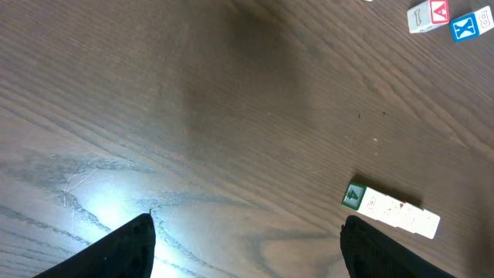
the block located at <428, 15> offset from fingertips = right by 21 centimetres, up by 8 centimetres and forward by 26 centimetres
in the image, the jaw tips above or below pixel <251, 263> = above
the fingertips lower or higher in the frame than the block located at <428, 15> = lower
